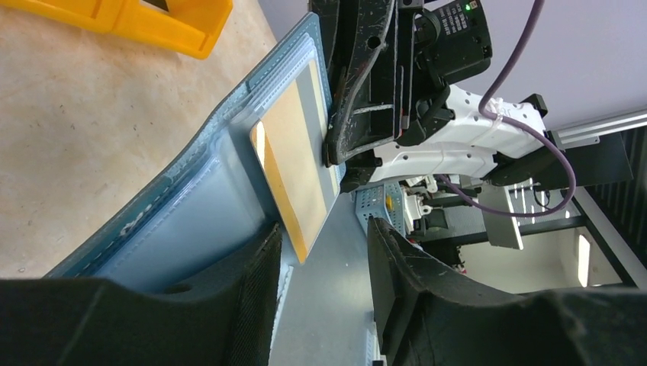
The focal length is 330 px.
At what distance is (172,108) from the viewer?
0.342 metres

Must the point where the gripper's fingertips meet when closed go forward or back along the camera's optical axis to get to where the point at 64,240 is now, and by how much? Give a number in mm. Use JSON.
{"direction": "forward", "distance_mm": 70}

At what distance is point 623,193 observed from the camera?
380.8 centimetres

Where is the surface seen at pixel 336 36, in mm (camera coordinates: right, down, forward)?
(5, -92, 205)

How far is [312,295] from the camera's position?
0.535m

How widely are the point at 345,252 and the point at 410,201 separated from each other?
31.87 inches

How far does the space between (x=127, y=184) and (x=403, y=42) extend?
245mm

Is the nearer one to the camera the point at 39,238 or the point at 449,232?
the point at 39,238

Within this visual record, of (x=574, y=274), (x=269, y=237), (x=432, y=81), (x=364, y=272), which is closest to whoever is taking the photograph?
(x=269, y=237)

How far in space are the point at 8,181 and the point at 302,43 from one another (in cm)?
20.4

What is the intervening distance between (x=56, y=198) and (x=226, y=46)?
1.059 ft

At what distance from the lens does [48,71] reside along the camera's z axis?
0.768 feet

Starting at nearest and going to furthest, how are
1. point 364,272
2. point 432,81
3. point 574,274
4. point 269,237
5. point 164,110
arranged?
1. point 269,237
2. point 432,81
3. point 164,110
4. point 364,272
5. point 574,274

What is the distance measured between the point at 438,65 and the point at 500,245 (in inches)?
36.78

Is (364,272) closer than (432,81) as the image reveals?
No

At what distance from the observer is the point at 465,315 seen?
1.68 inches

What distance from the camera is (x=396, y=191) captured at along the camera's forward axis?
1.140m

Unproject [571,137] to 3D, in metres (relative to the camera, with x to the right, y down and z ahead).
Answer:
(0.563, -0.106, 0.758)

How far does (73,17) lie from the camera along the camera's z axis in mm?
228

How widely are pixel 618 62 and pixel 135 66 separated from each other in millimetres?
821

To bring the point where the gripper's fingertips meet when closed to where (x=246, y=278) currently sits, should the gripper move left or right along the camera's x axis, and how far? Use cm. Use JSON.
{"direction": "left", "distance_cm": 2.1}

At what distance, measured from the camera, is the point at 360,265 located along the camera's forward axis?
81.5 cm

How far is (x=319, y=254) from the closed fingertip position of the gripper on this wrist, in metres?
0.462

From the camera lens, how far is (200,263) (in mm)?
101

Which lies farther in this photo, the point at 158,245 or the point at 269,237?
the point at 269,237

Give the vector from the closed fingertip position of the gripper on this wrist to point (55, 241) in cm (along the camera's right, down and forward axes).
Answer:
(-18.0, 1.9, 6.5)

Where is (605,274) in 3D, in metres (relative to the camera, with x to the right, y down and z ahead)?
(3.287, 1.092, 3.872)
